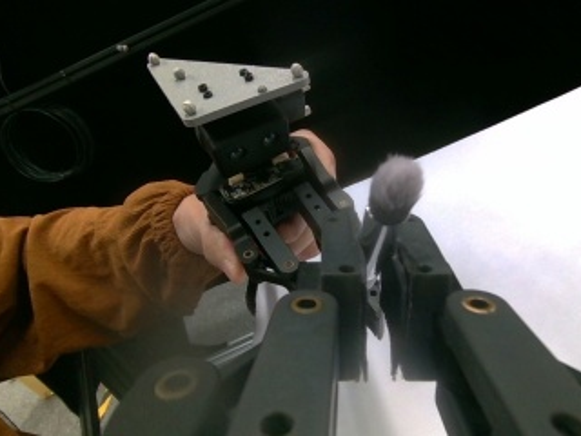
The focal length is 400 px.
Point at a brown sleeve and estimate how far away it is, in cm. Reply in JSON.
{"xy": [68, 277], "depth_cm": 34.5}
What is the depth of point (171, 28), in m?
0.770
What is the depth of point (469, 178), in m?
0.421
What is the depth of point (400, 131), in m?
0.858
